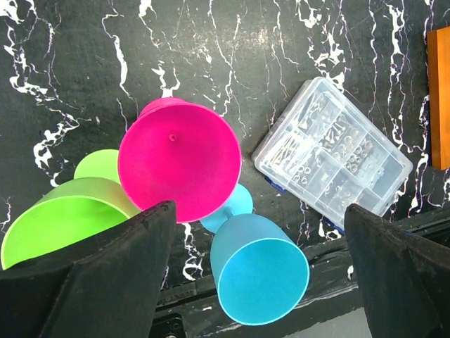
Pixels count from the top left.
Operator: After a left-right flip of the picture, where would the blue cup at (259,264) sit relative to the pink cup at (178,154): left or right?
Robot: left
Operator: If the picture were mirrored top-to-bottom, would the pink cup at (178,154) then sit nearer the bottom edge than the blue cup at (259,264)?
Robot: yes
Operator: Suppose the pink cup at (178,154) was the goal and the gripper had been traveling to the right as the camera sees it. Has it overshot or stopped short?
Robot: overshot
